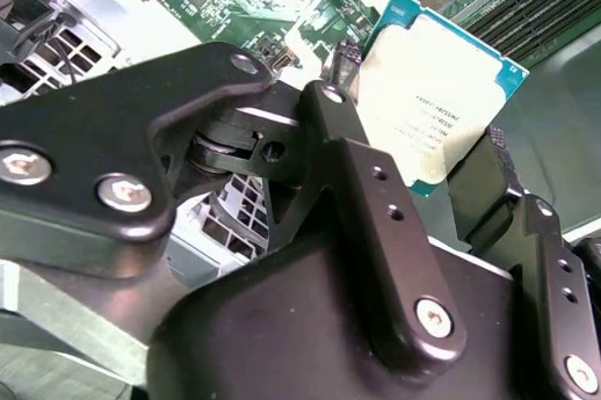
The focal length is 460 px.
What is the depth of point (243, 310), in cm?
5.9
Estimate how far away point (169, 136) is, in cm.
7.7
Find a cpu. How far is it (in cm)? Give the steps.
Pixel: (440, 85)
Endpoints: (363, 61), (480, 135)
Apparent size = √((480 − 363)² + (135 − 61)²) = 138 px
Actual size ≈ 4.2 cm
Distance from the camera = focal length × actual size ÷ apparent size = 460 × 4.2 ÷ 138 = 14.0 cm
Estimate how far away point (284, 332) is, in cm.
5.9
